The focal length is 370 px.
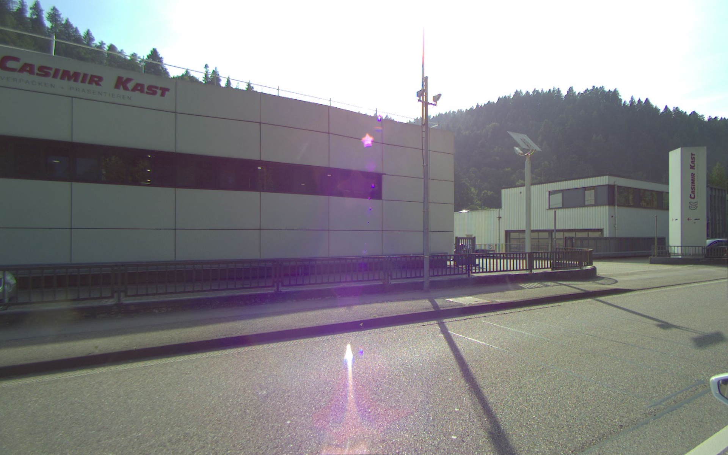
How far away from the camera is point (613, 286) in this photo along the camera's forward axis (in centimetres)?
971

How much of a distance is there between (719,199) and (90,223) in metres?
52.4

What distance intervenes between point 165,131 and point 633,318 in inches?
577

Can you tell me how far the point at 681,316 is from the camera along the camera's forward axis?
6.65 meters

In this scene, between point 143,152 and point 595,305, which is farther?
point 143,152

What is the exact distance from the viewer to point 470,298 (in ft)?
24.7

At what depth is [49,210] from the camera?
11.8 meters

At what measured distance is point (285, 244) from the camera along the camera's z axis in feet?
50.6

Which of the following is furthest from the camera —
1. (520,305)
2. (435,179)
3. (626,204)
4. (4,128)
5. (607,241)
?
(626,204)

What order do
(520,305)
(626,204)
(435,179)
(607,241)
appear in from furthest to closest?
(626,204), (607,241), (435,179), (520,305)

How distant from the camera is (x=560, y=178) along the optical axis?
32.3 m

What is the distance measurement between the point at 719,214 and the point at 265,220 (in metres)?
46.5

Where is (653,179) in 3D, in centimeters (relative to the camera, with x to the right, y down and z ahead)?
(2578, -434, 3354)

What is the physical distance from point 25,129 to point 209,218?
5.84m

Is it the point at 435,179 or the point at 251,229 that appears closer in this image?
the point at 251,229

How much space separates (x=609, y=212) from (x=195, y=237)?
1182 inches

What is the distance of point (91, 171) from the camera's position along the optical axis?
493 inches

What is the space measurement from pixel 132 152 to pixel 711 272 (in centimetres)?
2147

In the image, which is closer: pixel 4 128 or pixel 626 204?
pixel 4 128

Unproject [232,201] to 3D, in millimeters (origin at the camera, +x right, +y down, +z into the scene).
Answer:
(-5212, -1086, 14445)

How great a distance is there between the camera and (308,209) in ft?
52.3

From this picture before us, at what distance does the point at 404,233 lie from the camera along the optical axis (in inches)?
746

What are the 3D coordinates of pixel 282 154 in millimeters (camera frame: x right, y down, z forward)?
(-3457, -3015, 15370)
